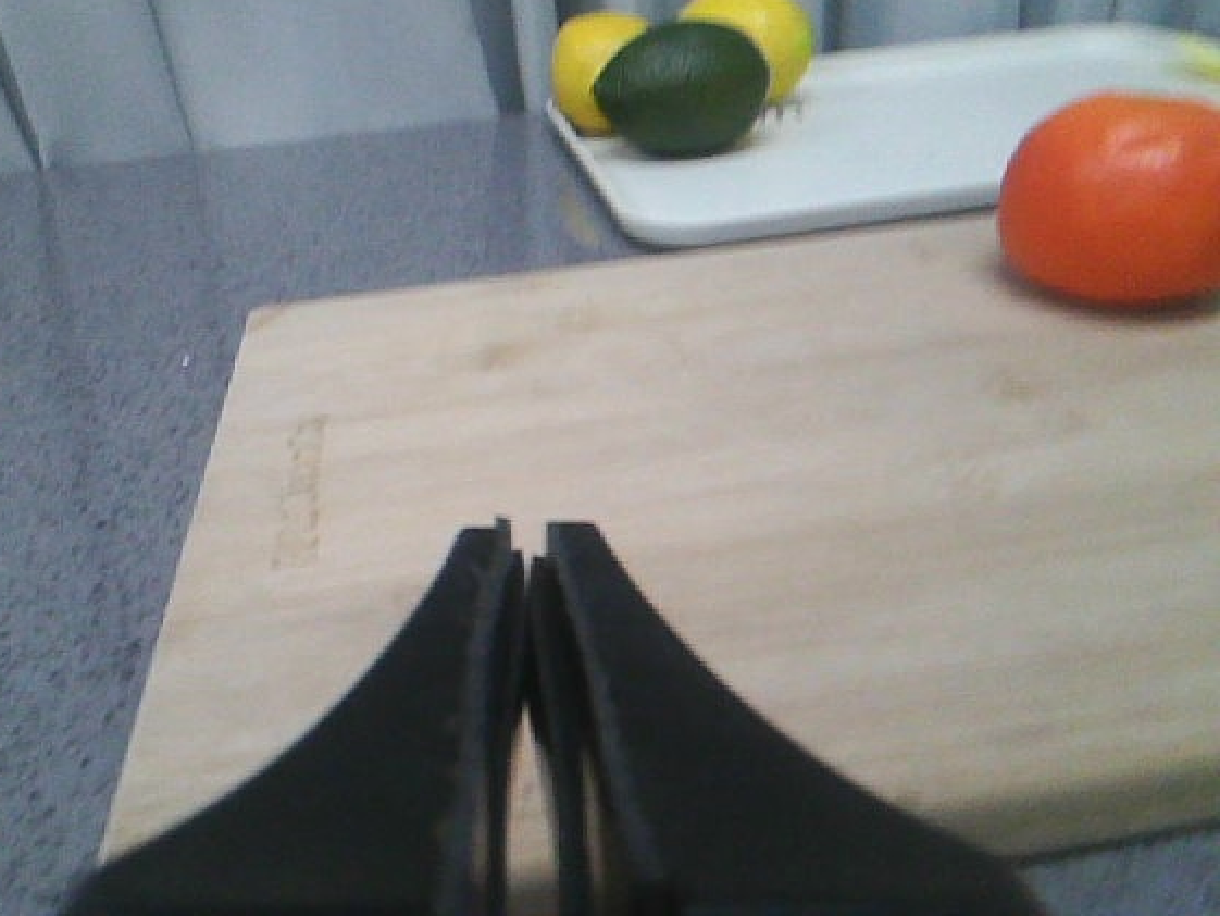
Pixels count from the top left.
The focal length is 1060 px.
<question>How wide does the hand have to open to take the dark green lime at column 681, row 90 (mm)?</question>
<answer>about 72 millimeters</answer>
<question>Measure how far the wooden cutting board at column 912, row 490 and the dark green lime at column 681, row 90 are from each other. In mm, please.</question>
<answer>about 309 millimeters</answer>
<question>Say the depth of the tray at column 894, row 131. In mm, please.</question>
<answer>about 553 millimeters</answer>
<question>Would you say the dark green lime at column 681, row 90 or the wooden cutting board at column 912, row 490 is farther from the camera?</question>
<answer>the dark green lime</answer>
